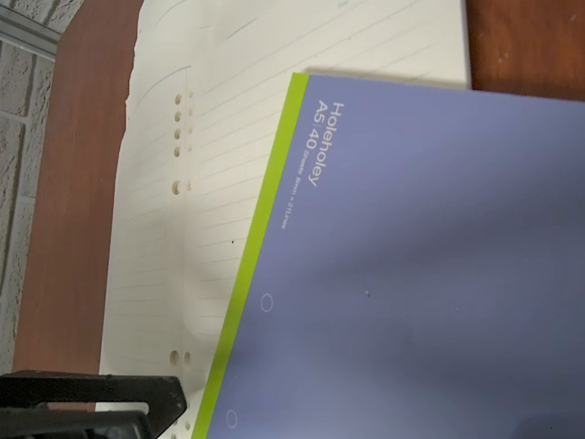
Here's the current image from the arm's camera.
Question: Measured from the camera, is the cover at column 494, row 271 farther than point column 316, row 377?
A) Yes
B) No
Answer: B)

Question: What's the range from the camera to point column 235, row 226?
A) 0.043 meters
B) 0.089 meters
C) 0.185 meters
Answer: C)

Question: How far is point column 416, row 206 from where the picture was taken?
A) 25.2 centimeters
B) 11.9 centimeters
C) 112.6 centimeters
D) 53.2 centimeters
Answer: B)

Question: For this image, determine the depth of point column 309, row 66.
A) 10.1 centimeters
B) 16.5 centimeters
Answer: B)

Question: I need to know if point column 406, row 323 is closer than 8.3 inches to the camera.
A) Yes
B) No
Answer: A)

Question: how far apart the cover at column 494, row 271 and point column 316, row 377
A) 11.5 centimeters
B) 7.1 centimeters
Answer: B)

